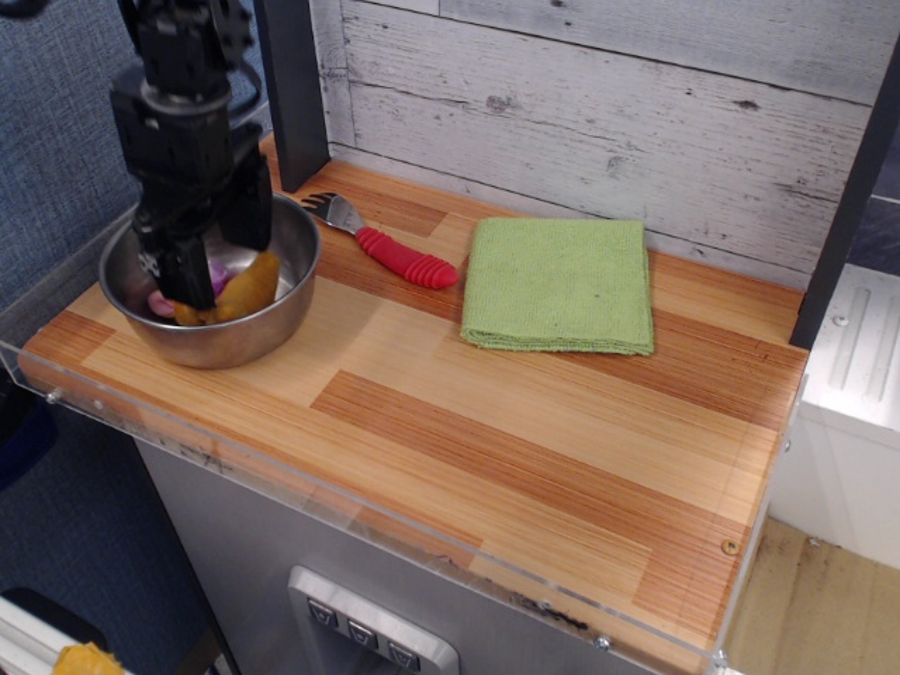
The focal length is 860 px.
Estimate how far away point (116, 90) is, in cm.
39.0
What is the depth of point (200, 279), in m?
0.423
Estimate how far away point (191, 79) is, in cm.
37.6
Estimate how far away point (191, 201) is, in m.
0.405
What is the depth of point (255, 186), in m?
0.453
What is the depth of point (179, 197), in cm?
40.5
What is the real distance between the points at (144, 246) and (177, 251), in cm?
2.0
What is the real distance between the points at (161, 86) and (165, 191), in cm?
5.1
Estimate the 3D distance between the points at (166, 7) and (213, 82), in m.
0.036
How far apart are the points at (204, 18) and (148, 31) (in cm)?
2.4
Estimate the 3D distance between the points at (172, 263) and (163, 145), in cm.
5.6
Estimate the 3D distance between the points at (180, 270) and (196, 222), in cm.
2.6
